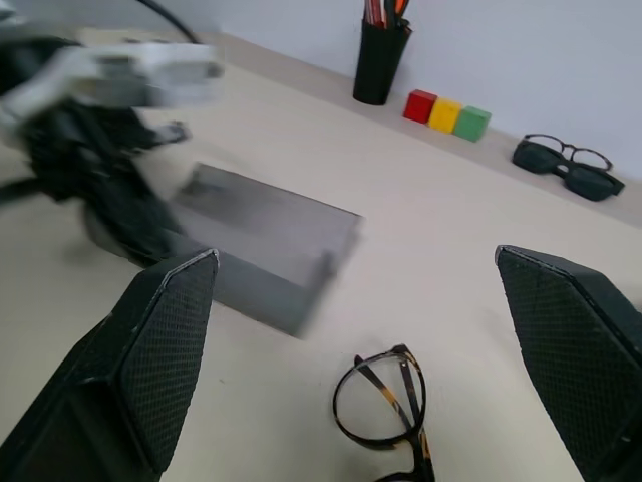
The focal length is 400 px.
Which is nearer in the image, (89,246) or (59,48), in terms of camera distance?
(59,48)

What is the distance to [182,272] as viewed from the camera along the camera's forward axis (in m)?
0.081

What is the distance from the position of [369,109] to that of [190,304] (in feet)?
2.016

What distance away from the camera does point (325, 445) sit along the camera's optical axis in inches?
7.40

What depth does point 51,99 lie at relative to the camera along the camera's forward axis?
19.1 cm

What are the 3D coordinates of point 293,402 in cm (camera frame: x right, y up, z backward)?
(-1.3, -8.2, -20.3)

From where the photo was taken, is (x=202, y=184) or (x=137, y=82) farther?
(x=202, y=184)

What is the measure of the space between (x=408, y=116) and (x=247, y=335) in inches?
20.57

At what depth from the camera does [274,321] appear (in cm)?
24.1

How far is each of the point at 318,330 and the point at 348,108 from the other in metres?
0.466

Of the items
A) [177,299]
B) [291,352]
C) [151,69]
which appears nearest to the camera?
[177,299]

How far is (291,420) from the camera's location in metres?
0.195

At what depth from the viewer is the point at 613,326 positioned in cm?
6.2

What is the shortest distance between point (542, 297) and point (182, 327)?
0.072m

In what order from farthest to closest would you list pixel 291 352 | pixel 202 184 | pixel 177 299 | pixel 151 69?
1. pixel 202 184
2. pixel 291 352
3. pixel 151 69
4. pixel 177 299

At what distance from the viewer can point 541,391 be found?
0.266 ft

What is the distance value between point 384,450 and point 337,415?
27 millimetres

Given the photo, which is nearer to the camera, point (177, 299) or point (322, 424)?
point (177, 299)

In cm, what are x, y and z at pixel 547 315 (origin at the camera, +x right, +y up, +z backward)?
(4.5, -1.5, -7.9)

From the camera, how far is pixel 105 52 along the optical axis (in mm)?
178

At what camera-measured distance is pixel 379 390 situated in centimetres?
21.7

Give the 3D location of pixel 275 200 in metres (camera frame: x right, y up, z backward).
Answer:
(-0.037, 0.035, -0.343)

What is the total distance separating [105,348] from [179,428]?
0.025 metres
